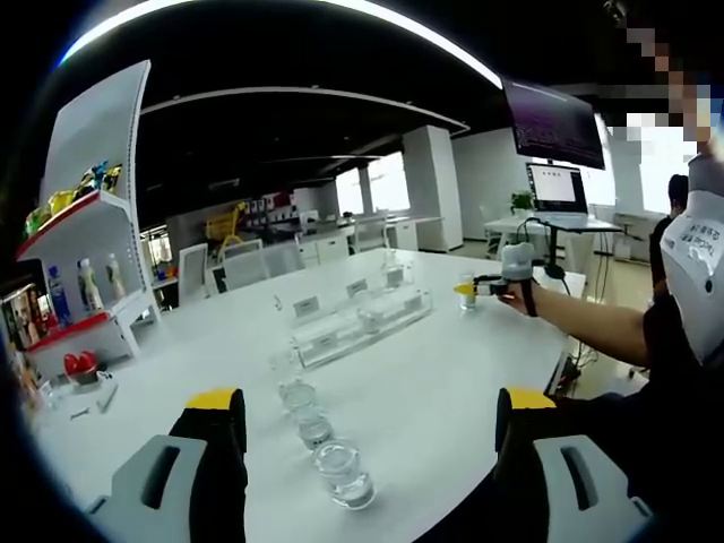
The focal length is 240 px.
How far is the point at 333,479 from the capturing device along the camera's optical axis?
13.4cm

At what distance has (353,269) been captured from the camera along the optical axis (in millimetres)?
1132

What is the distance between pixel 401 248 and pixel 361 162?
3.27 metres

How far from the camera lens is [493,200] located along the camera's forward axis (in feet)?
14.75

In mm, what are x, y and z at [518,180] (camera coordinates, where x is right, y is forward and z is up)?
(3039, 3914, 1947)

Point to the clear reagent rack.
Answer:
(356, 322)

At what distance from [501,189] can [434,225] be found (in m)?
1.77

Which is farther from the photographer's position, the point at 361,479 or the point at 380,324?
the point at 380,324

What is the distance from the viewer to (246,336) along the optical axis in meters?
0.57

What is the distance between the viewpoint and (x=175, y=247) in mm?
3959

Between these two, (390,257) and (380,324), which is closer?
(380,324)

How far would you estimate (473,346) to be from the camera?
40.7 cm

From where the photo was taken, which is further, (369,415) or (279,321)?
(279,321)

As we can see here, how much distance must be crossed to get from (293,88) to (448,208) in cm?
347.7

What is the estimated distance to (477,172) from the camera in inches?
180.85

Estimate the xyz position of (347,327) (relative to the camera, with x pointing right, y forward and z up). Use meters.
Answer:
(-0.043, 0.471, -0.102)

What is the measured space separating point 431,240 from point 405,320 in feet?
13.98

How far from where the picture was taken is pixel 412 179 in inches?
180.39
